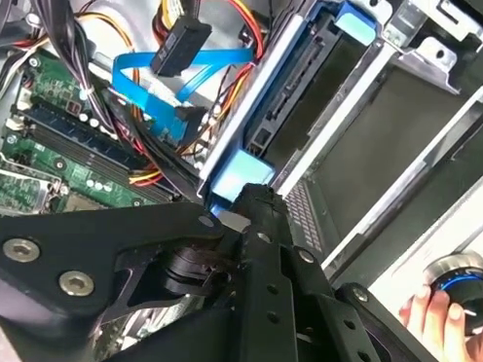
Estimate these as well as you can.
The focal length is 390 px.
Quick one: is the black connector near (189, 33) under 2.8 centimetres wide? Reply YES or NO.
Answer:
YES
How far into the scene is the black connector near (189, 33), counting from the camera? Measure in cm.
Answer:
Its depth is about 13.7 centimetres.
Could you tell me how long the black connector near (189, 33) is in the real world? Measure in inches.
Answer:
Estimated 0.9 inches.
